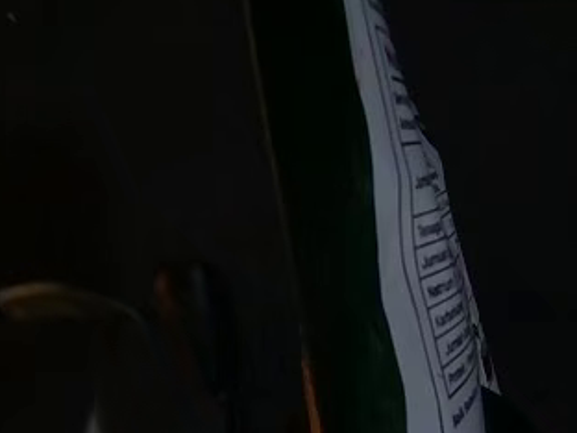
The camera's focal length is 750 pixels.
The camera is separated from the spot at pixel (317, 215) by 70 millimetres.
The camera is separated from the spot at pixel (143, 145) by 612 millimetres.
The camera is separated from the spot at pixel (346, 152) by 71 millimetres.
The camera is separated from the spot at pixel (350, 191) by 70 millimetres.
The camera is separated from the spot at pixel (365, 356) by 66 millimetres.
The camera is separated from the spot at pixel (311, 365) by 67 millimetres.
